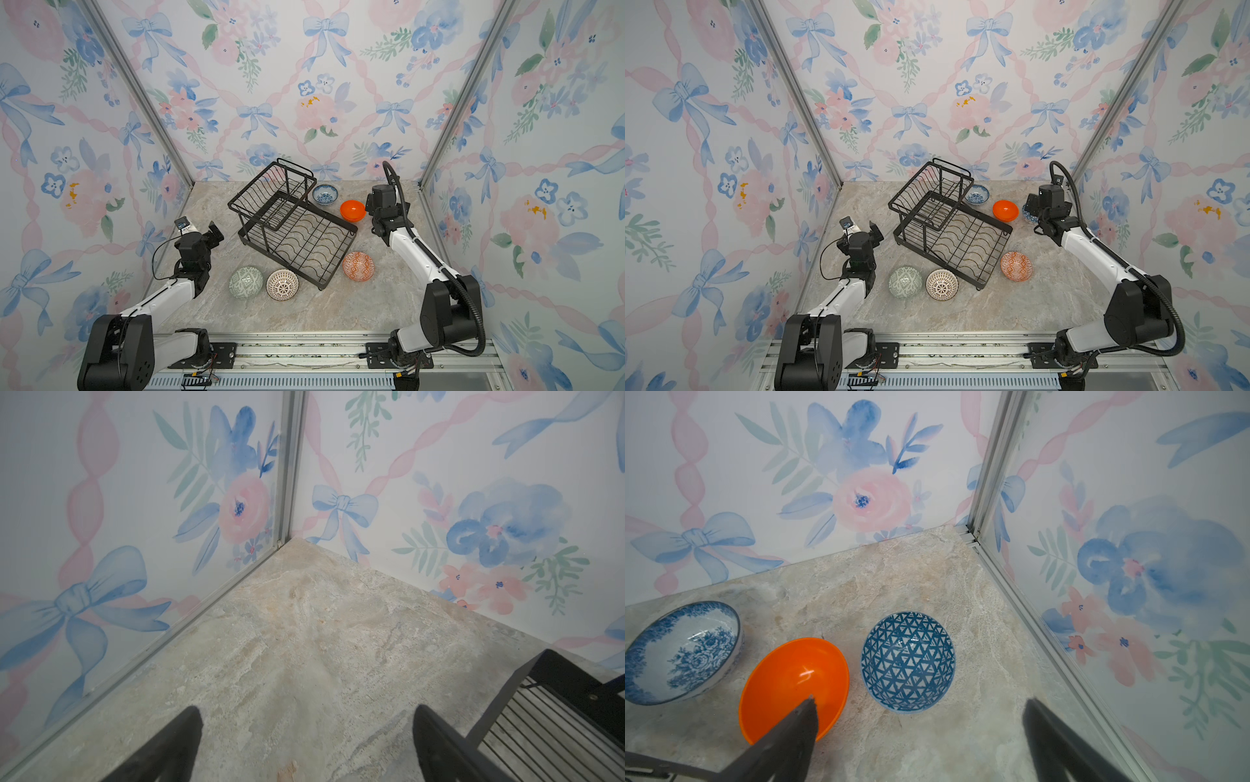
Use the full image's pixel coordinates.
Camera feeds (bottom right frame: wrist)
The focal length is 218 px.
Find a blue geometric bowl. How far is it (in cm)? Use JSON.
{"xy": [908, 661], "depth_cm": 31.2}
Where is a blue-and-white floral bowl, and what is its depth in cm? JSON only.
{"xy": [682, 652], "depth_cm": 29.5}
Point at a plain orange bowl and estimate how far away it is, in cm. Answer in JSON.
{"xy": [794, 685], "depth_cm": 26.9}
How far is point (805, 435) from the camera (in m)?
0.294
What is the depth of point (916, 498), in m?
0.432
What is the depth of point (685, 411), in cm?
23.8
